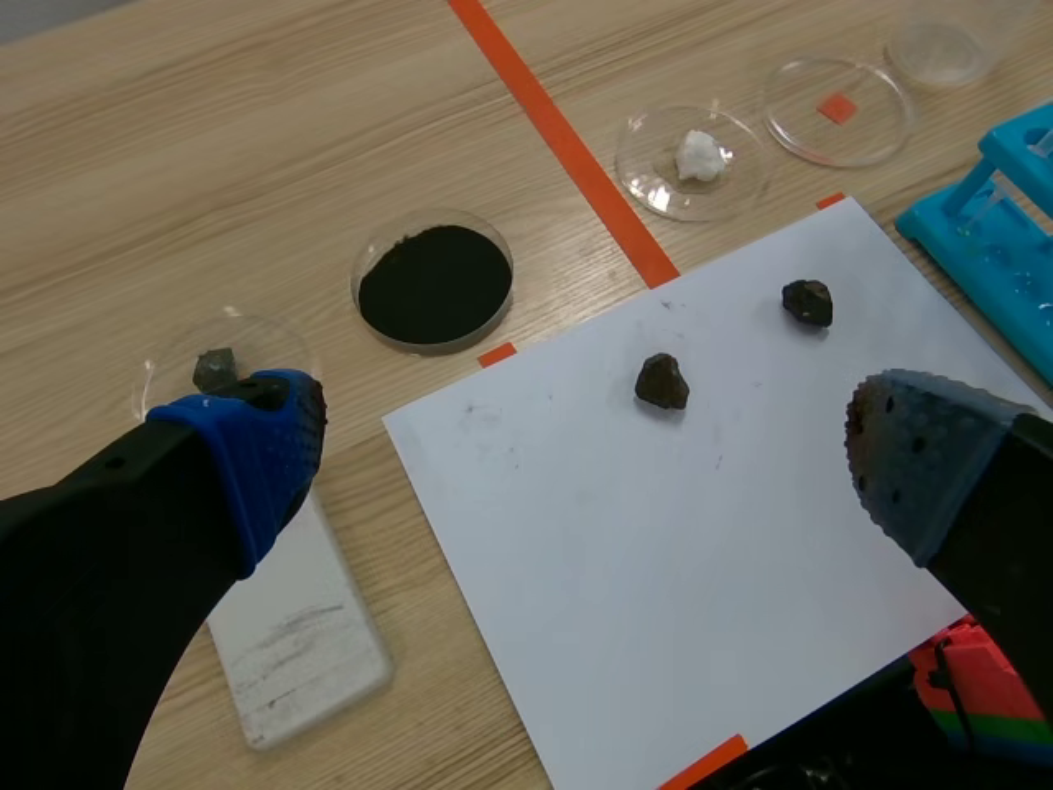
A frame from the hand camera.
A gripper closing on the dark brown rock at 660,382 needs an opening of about twenty-five millimetres.
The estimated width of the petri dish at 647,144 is ninety-two millimetres.
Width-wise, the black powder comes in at eighty millimetres.
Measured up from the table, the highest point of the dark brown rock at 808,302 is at nineteen millimetres.
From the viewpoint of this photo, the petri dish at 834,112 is four hundred seven millimetres away.
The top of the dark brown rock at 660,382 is twenty millimetres above the table.
